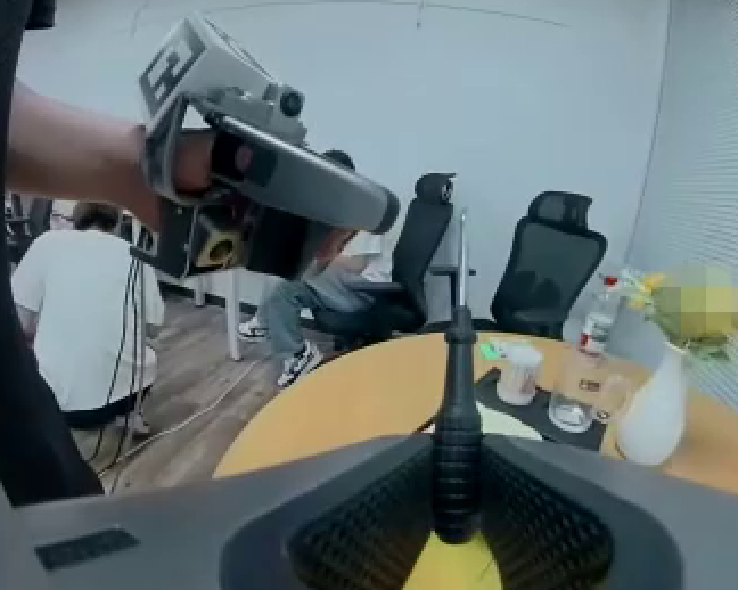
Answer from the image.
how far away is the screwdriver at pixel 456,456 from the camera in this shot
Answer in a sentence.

The depth is 4.1 in.

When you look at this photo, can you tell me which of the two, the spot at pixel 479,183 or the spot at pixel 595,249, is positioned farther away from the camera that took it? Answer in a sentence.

The spot at pixel 479,183 is deeper.

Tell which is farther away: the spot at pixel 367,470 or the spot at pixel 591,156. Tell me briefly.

Farther: the spot at pixel 591,156

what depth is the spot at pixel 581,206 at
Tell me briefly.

Maybe 49.3 in.

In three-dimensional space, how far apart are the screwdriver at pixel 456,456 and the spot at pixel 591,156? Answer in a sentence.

I get 76.8 in.

